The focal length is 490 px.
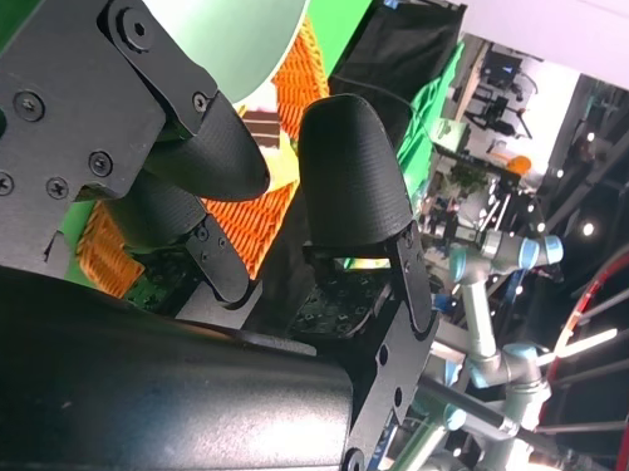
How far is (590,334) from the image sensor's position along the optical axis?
521.5cm

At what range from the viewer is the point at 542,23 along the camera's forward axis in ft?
8.215

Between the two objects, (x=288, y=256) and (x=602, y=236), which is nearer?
(x=288, y=256)

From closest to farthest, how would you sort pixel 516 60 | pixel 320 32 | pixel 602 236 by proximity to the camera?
pixel 320 32 → pixel 516 60 → pixel 602 236

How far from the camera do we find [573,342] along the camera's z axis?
5345 mm

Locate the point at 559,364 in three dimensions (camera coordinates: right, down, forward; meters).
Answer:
(2.845, 1.505, 5.397)

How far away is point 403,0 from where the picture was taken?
1158 millimetres

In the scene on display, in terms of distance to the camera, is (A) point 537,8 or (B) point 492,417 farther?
(A) point 537,8

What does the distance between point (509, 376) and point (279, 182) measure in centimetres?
128.3

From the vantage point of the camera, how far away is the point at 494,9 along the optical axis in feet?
8.510

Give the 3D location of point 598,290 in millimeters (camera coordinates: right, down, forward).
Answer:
(3239, 630, 5292)

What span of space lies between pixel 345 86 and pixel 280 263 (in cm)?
43.0

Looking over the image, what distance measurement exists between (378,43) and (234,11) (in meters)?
0.844

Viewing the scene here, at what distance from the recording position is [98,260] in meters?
0.381

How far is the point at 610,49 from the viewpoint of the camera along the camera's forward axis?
95.19 inches

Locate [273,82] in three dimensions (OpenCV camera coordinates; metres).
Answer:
(-0.042, -0.160, 0.520)

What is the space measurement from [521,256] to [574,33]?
1877 mm

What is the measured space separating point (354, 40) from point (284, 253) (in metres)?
0.528

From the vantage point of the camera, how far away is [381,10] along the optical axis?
1.147 metres

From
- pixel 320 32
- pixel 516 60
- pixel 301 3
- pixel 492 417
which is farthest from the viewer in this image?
pixel 516 60

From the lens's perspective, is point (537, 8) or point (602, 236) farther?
point (602, 236)

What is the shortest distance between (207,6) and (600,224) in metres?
6.323

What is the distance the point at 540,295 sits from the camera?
19.468 ft
